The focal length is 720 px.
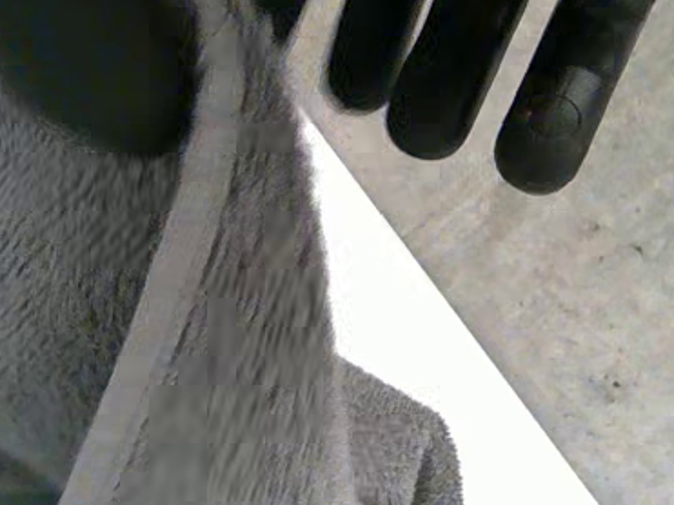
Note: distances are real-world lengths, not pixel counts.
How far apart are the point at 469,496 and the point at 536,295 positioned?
0.784 ft

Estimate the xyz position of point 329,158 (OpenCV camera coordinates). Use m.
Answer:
(-0.008, -0.098, 0.742)

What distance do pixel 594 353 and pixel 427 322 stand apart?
14.9 centimetres

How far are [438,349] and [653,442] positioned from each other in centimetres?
19.4

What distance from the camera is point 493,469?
1.753ft

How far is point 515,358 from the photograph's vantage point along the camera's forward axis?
67.7cm

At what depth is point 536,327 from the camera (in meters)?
0.667

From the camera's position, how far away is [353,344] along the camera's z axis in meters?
0.504

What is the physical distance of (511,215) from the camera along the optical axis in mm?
677

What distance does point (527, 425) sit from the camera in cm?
64.2

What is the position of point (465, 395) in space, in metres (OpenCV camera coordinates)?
(0.103, 0.112, 0.590)

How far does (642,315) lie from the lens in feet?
2.034

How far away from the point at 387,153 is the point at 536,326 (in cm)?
22.5

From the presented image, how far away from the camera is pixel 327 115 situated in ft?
2.552

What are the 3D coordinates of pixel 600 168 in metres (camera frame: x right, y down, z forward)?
(0.233, -0.075, 0.635)

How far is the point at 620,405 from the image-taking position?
631mm

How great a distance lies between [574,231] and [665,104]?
0.133 metres
